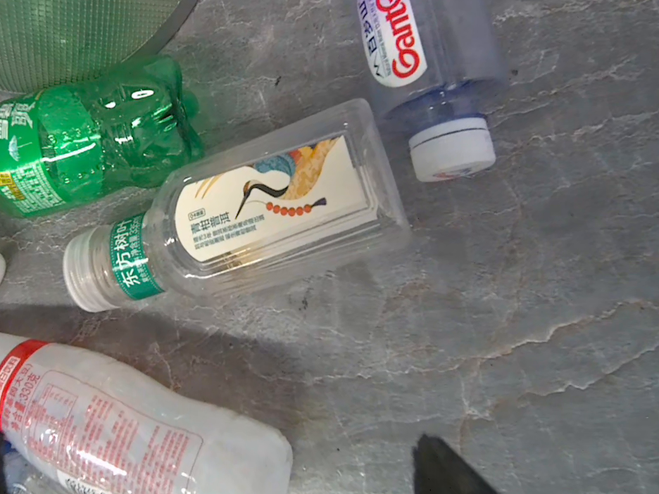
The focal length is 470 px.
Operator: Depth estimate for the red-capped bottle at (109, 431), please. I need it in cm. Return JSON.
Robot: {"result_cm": 19.2}
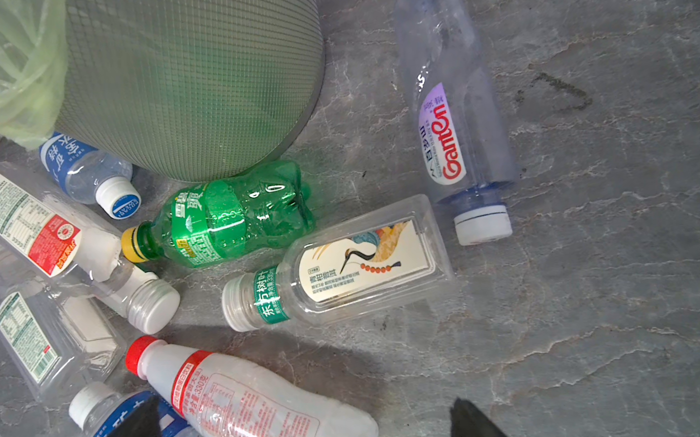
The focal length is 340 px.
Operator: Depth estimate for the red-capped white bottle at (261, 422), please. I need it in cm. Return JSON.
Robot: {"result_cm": 20.3}
